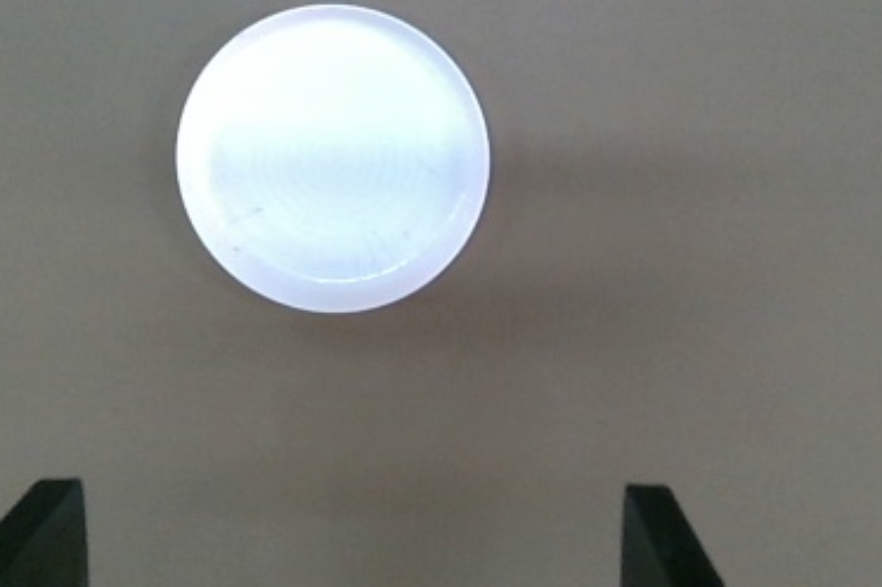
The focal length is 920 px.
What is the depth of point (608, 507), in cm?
59.1
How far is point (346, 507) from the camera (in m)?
0.592
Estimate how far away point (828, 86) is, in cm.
54.7
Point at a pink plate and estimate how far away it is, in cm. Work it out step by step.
Position in the image: (336, 159)
Endpoints: (176, 159), (490, 159)
Size in the image = 490 - 176 = 314 px
True size ~ 18.5 cm
Depth = focal length * true size / size in the image = 920 * 18.5 / 314 = 54.2 cm
